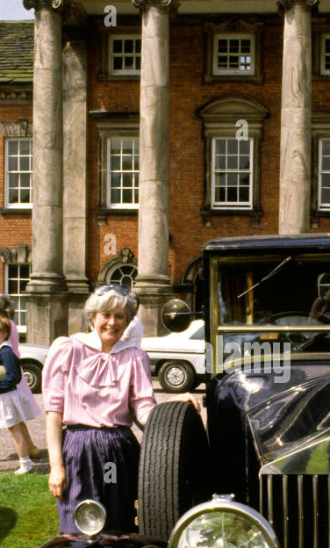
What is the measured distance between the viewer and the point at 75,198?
2348 cm

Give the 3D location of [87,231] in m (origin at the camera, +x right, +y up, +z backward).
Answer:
(-2.06, 1.10, -23.58)

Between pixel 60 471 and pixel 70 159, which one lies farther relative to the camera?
pixel 70 159

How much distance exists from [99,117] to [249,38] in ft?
14.7

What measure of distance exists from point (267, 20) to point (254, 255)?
67.3ft

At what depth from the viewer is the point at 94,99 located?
78.5ft

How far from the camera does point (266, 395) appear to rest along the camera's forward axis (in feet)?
10.8

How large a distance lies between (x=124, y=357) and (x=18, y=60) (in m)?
22.9

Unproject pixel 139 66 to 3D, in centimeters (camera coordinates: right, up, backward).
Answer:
(-61, 540, -2371)

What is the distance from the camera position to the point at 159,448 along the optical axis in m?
3.46

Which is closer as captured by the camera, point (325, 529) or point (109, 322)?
point (325, 529)

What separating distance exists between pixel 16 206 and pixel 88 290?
3.63 metres

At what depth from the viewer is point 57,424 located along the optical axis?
13.6ft

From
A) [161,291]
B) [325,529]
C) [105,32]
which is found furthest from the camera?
[105,32]

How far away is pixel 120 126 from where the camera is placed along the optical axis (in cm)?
2358

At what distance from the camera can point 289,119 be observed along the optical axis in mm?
20296

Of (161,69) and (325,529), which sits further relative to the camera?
(161,69)

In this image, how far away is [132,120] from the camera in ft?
77.0

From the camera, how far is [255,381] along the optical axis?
353cm

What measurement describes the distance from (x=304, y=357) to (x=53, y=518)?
3.47 meters

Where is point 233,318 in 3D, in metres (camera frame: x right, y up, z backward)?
(0.33, -0.21, -4.07)

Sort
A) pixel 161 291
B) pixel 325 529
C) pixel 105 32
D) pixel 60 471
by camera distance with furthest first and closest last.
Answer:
pixel 105 32 → pixel 161 291 → pixel 60 471 → pixel 325 529

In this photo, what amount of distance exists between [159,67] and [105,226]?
177 inches
